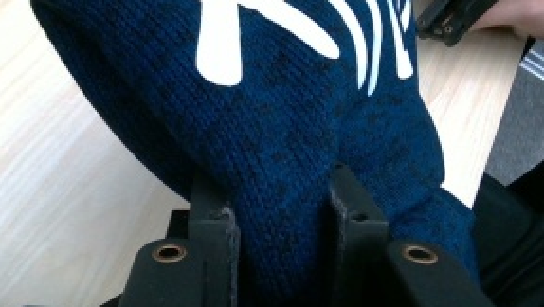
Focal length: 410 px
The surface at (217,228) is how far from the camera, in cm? 8 centimetres
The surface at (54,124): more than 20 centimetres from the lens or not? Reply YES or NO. YES
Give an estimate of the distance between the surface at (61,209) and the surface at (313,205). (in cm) 23 centimetres
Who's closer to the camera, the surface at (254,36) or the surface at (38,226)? the surface at (254,36)
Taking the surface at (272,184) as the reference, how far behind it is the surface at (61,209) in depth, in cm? 18 centimetres
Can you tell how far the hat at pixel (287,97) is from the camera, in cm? 9 centimetres
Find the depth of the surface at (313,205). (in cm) 9 centimetres
